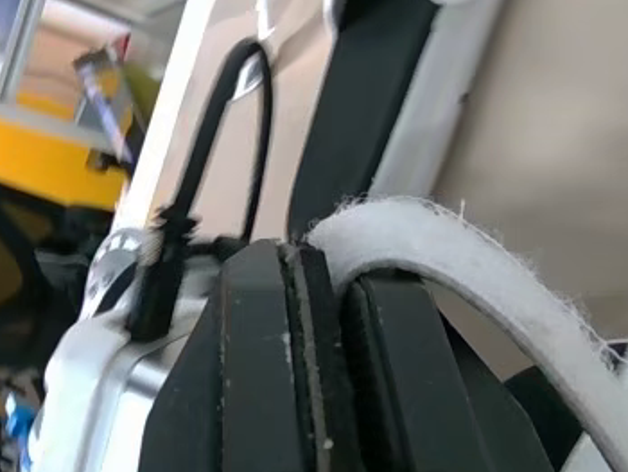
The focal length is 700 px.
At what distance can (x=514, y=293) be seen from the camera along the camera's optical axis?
0.086 meters

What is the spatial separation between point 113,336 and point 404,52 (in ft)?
0.541

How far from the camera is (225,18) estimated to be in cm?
65.9

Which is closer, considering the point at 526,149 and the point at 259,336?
the point at 259,336

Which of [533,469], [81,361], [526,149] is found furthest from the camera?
[526,149]

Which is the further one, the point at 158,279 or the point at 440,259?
the point at 158,279

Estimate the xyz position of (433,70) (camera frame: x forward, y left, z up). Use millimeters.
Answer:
(279, -47, 65)

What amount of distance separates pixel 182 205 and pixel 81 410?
0.057m

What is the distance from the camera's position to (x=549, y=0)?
268mm

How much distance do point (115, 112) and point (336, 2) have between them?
58.1cm

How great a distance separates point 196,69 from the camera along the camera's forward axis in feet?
2.247

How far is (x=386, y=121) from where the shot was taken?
0.282 m

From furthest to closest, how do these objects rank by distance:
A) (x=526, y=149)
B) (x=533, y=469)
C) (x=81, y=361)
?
1. (x=526, y=149)
2. (x=81, y=361)
3. (x=533, y=469)

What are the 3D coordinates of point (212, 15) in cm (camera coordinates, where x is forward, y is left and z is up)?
(69.2, 10.3, 22.3)

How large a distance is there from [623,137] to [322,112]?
142mm

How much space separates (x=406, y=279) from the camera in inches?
3.07

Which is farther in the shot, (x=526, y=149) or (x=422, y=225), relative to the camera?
(x=526, y=149)

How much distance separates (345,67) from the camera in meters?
0.319

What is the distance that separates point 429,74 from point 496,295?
20.9cm

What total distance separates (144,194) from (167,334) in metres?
0.535

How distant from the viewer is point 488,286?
84 millimetres

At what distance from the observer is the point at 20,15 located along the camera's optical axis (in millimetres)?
1115

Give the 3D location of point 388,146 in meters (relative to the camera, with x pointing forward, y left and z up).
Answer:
(0.282, -0.029, 0.036)
